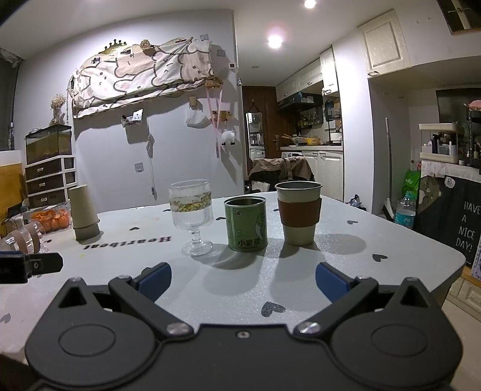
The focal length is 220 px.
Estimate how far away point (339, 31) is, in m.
1.345
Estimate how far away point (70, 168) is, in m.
1.068
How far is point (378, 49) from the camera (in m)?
1.116
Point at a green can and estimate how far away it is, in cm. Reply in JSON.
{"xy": [244, 210], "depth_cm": 35.6}
